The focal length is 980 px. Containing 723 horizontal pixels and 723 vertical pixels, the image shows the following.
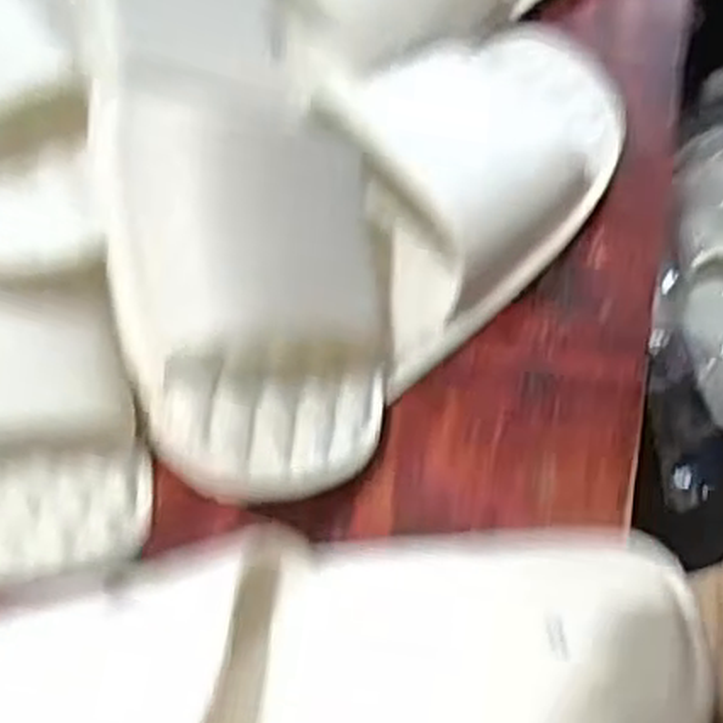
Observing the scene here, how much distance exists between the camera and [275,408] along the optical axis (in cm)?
33.3

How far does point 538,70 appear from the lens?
1.425 ft

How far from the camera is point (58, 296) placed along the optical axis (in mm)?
342

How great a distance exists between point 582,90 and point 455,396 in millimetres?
147

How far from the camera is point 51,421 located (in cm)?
35.4

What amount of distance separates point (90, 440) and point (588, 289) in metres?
0.198

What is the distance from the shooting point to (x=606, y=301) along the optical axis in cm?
39.3

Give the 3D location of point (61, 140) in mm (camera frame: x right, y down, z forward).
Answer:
(-97, -71, 356)

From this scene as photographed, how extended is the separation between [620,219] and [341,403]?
14.4cm

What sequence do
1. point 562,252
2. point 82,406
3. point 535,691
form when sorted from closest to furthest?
point 535,691, point 82,406, point 562,252

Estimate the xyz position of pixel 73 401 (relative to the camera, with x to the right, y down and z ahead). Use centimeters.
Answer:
(-9.7, 1.5, 35.5)

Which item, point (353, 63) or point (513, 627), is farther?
point (353, 63)

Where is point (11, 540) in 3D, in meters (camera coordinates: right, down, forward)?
(-0.122, 0.064, 0.360)

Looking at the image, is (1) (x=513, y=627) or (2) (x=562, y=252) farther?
(2) (x=562, y=252)

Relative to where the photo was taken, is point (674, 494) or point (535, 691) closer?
point (535, 691)

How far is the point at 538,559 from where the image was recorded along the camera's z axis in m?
0.333

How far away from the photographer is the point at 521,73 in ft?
1.437

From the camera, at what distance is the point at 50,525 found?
0.367 m

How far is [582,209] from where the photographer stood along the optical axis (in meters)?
0.401

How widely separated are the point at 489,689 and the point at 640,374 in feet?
0.464

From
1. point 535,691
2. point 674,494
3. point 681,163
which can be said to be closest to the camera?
point 535,691

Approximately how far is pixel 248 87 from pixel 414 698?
8.99 inches

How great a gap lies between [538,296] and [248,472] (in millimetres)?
142
